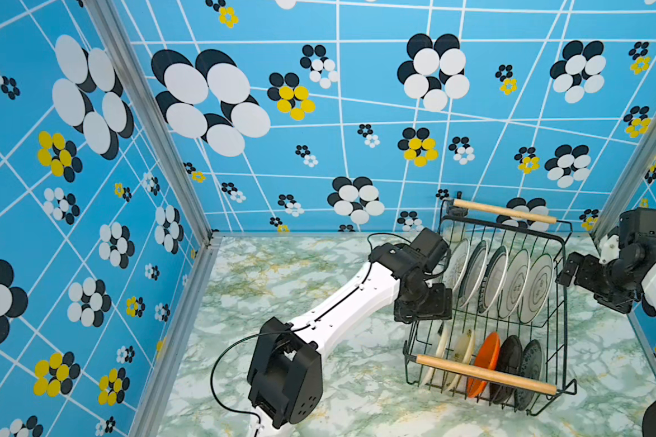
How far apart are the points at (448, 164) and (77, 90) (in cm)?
81.0
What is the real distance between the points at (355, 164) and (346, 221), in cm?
20.2
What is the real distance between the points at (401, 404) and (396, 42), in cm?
77.1
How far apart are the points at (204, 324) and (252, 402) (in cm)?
53.9
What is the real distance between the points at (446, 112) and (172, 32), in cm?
60.7
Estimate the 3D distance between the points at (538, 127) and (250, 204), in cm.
79.6
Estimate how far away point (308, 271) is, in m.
1.147
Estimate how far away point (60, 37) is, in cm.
70.8
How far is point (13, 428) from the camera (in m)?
0.627
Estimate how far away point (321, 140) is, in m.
1.038
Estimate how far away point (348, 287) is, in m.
0.601
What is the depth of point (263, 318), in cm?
104.9
